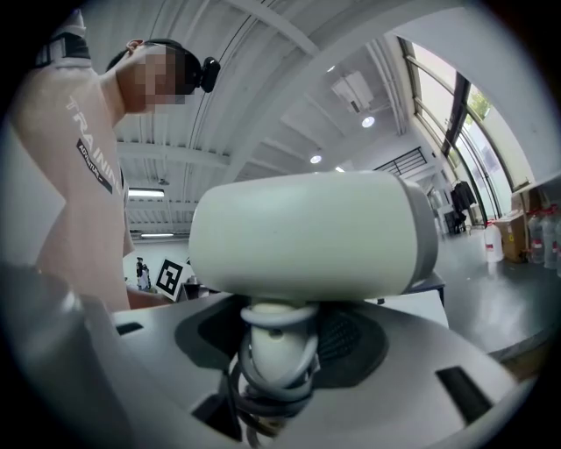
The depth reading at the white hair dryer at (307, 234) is 55 millimetres.
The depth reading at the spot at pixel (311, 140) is 5297 millimetres.
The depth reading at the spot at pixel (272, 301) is 71 millimetres.
